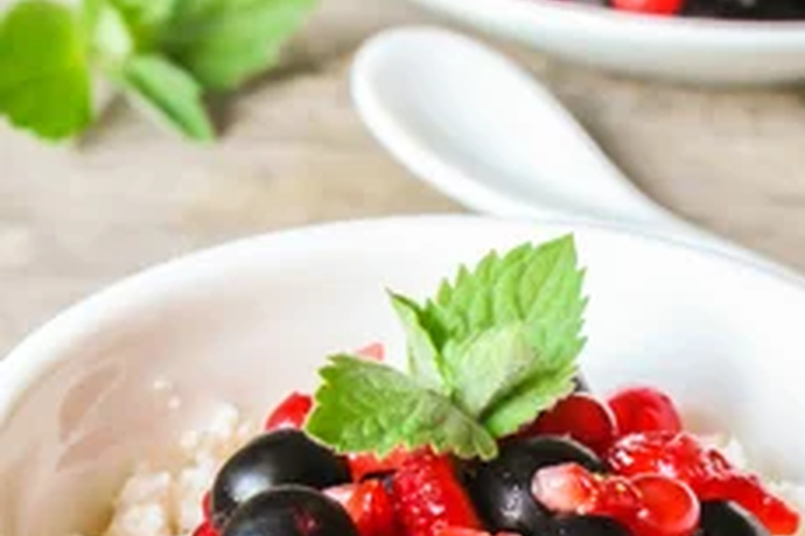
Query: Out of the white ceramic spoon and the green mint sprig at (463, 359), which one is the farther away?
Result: white ceramic spoon
